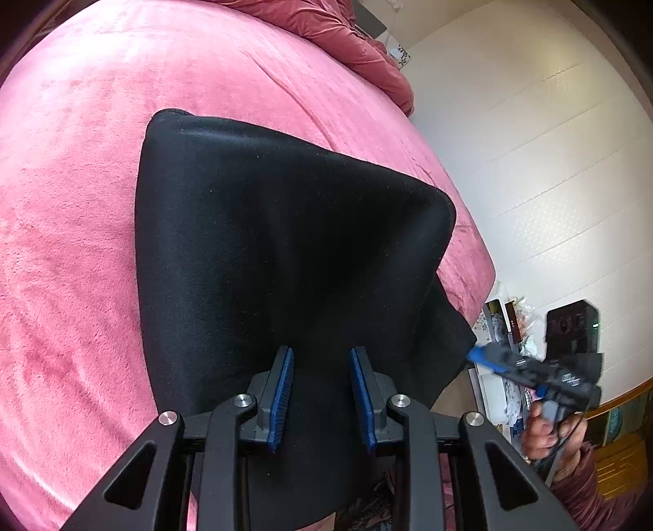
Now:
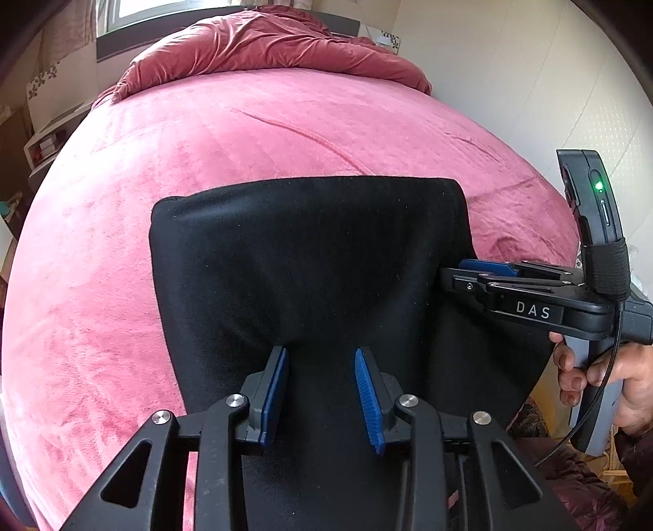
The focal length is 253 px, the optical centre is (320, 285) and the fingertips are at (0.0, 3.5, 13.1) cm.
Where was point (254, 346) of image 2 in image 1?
[247, 291]
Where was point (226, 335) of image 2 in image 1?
[218, 276]
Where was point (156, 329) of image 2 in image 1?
[115, 247]
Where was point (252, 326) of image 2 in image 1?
[250, 272]
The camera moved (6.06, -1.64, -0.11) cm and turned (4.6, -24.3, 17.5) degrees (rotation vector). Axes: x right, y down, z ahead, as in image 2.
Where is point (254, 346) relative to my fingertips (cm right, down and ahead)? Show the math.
Match in image 1: (247, 291)
Lens distortion: small
With the camera's turn undone = (247, 291) rotated by (-4.6, 24.3, -17.5) degrees = (363, 316)
Shift in x = 363 - 254 = 109 px
Pixels from centre = 363 - 320 = 43 px
Depth = (focal length * move right - pixels from centre * move ahead) / shift = (253 * 6.06 - 43 * (-0.11)) / 109 = (1533.18 - (-4.73)) / 109 = 1537.91 / 109 = 14.1 cm
Right of the camera ~ -3.8 cm
Down from the camera ~ 3.5 cm
From the fingertips = (right, down, depth) - fingertips = (-3.8, 3.5, 14.1) - (0.0, 3.5, 13.1) = (-3.8, 0.0, 1.0) cm
Is that point where the fingertips would close? maybe
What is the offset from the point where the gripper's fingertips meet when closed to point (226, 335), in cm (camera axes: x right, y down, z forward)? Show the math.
Match in image 1: (218, 276)
Lens distortion: small
With the camera's turn undone = (218, 276) rotated by (-4.6, 24.3, -17.5) degrees = (334, 309)
Shift in x = 334 - 226 = 108 px
Pixels from centre = 334 - 320 = 14 px
Depth = (focal length * move right - pixels from centre * move ahead) / shift = (253 * 6.06 - 14 * (-0.11)) / 108 = (1533.18 - (-1.54)) / 108 = 1534.72 / 108 = 14.2 cm
Right of the camera ~ -5.6 cm
Down from the camera ~ 3.0 cm
From the fingertips = (right, down, depth) - fingertips = (-5.6, 3.0, 14.2) - (0.0, 3.5, 13.1) = (-5.6, -0.5, 1.1) cm
Is that point where the fingertips would close? no
